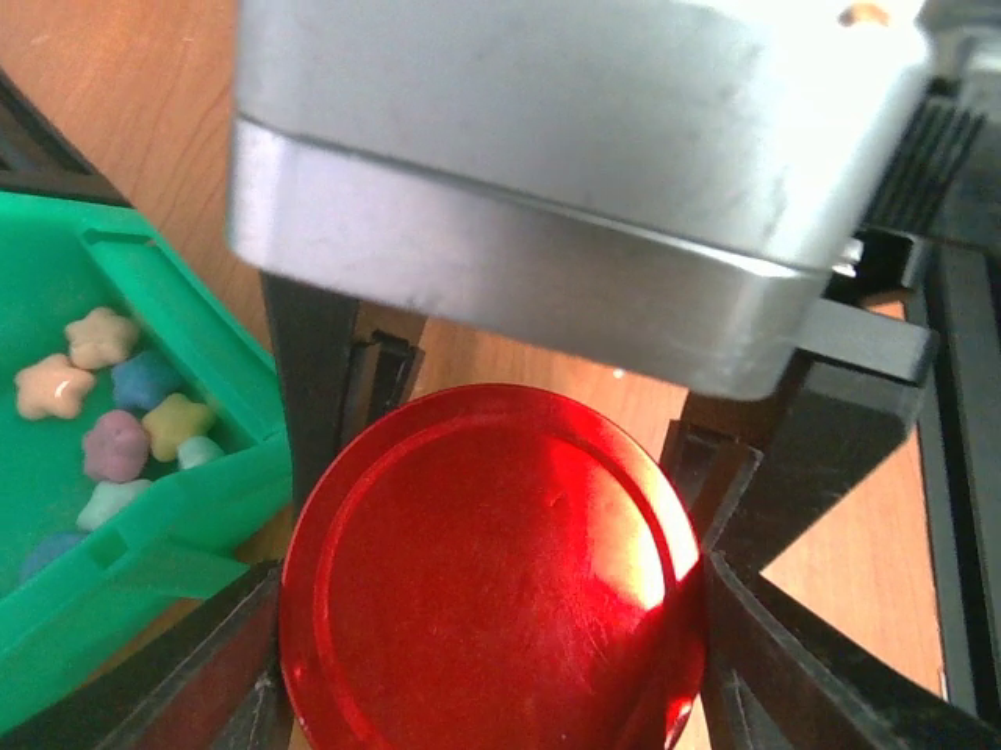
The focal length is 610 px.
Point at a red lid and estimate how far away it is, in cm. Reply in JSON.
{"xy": [488, 553], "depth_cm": 9.0}
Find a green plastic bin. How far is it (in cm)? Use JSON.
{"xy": [74, 257], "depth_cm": 19.7}
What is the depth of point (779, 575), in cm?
21.0
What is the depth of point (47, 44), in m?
0.281
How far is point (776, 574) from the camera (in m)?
0.210
